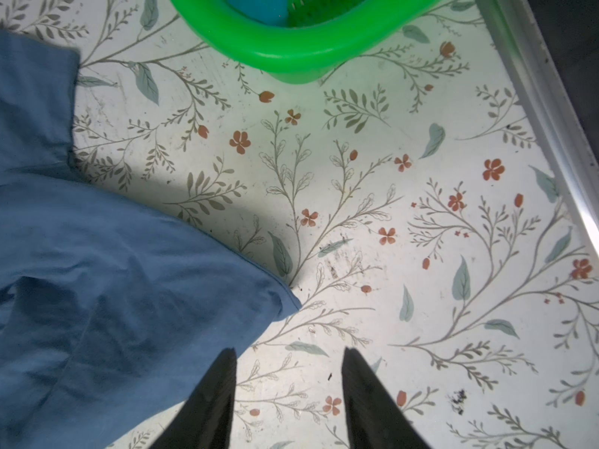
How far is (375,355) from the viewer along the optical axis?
20.3cm

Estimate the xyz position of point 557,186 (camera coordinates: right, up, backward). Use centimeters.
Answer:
(19.7, 2.7, -19.9)

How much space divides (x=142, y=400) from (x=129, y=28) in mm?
267

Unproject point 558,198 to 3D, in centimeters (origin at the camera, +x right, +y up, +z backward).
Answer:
(19.7, 1.8, -19.9)

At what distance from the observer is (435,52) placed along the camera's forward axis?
0.20 m

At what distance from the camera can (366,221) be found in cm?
20.0

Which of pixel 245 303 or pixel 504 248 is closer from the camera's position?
pixel 245 303

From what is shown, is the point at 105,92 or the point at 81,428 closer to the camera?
the point at 81,428

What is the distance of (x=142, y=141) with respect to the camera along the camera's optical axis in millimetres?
200

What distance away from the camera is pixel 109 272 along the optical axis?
20.2 centimetres

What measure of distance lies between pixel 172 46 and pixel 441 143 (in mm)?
227

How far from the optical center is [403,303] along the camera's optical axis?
202 millimetres

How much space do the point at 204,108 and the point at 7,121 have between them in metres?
0.16

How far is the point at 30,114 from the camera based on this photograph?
7.85 inches

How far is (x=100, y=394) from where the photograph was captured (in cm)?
16.7

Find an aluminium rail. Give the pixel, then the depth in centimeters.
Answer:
(566,156), 19.9 centimeters

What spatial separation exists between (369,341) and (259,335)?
87 mm
